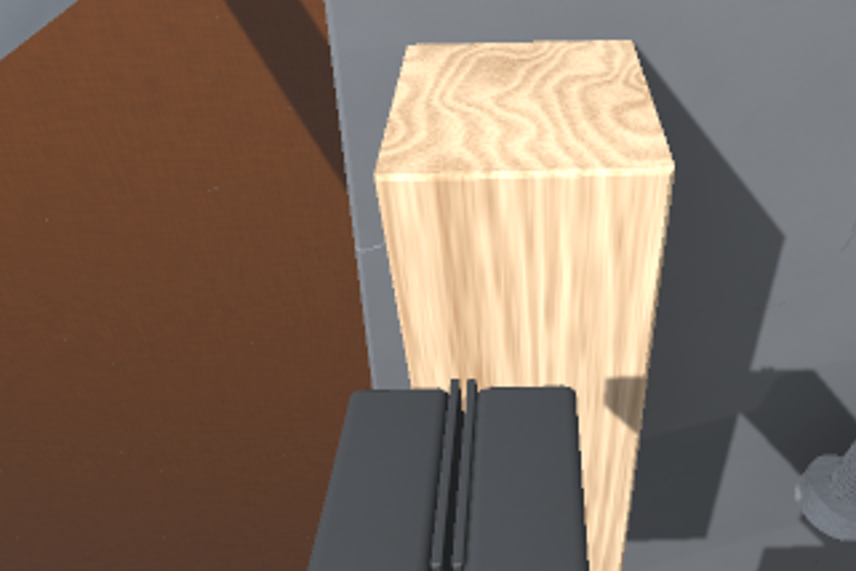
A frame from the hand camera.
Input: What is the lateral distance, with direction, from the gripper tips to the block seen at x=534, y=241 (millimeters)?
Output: 10 mm to the right
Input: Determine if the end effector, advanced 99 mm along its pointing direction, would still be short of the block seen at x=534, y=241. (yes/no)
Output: no
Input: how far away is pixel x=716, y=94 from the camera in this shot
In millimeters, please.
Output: 188 mm
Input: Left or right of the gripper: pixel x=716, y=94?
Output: right
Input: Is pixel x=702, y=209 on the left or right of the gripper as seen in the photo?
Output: right
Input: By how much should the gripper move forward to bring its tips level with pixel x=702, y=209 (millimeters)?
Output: 110 mm
